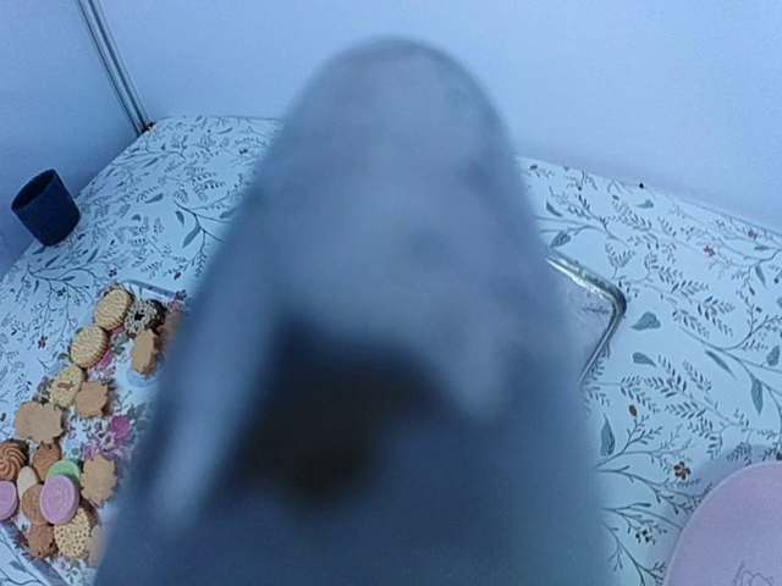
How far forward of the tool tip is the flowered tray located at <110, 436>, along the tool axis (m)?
0.150 m.

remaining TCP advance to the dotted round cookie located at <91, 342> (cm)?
23.1 cm.

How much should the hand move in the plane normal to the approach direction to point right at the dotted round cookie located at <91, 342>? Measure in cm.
Left: 31.0 cm / down: 10.8 cm.

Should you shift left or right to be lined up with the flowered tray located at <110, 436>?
Left.

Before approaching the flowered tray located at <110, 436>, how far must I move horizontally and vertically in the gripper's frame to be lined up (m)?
Left: 0.250 m / down: 0.154 m.

